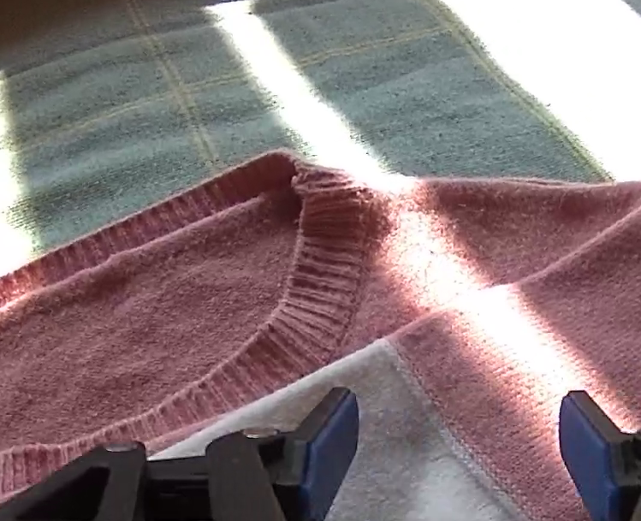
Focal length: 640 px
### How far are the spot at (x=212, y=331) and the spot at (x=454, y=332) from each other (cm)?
8 cm

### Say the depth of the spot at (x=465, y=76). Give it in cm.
31 cm

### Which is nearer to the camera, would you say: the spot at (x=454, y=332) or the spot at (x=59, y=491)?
the spot at (x=59, y=491)

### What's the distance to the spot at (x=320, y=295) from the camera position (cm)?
22 cm

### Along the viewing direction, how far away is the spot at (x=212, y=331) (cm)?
21 cm

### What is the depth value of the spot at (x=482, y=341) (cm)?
20 cm

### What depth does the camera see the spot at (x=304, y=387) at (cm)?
18 cm

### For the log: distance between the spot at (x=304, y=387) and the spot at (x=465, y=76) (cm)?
20 cm

